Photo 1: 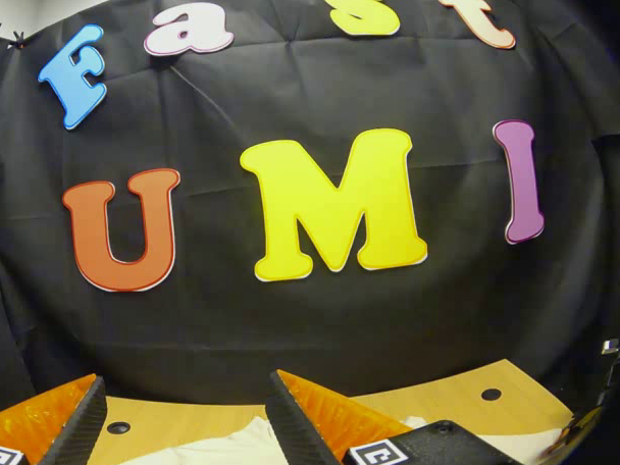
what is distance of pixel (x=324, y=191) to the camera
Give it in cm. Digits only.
58.5
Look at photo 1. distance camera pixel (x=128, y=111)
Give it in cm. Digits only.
60.4
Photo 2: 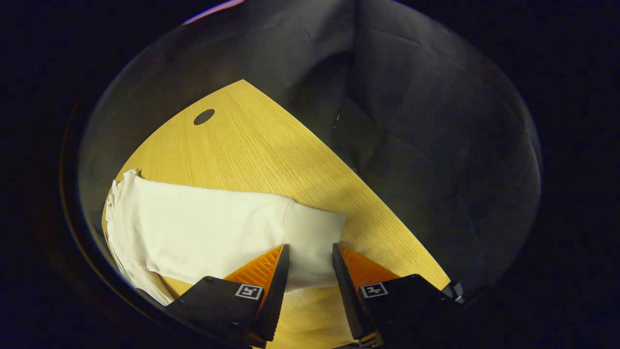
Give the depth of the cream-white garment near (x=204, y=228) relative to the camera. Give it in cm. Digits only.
14.1
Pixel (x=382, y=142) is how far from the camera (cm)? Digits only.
45.9
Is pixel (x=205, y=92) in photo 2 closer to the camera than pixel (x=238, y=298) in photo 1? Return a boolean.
True
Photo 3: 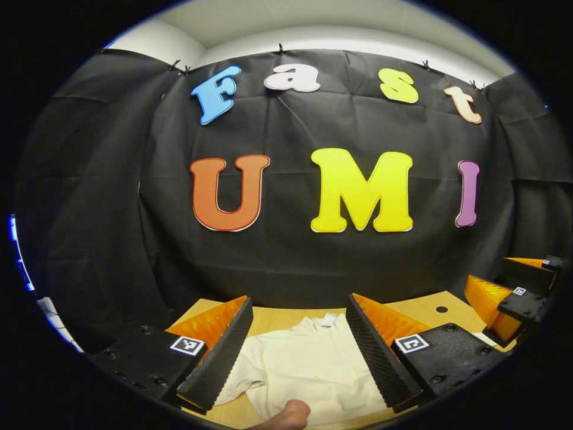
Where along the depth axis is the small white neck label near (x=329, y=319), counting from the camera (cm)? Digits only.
51.1
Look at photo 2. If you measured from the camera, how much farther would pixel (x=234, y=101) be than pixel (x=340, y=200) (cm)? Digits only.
11.2
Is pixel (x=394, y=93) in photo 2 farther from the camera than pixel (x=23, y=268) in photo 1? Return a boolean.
False
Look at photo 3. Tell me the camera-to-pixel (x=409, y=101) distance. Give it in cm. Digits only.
50.6
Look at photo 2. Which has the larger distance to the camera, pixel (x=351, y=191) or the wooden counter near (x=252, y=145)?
wooden counter near (x=252, y=145)
